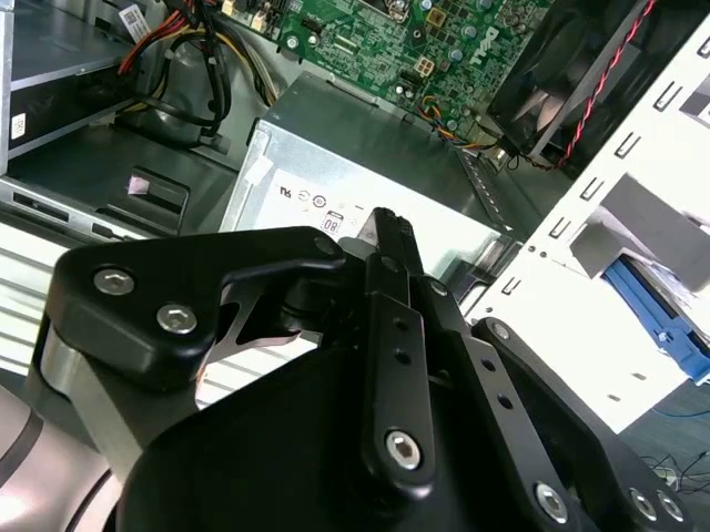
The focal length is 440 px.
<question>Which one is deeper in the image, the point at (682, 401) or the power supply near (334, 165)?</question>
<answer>Looks like the point at (682, 401).</answer>
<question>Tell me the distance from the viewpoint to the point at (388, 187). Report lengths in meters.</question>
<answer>0.213 meters, roughly.</answer>
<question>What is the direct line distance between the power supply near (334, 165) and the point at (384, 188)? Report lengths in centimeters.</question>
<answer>Around 2.7 centimeters.</answer>
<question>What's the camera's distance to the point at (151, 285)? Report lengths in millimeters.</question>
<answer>Around 78 millimeters.</answer>
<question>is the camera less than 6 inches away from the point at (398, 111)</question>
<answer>no</answer>
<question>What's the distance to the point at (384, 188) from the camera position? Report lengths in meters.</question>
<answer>I'd say 0.213 meters.</answer>
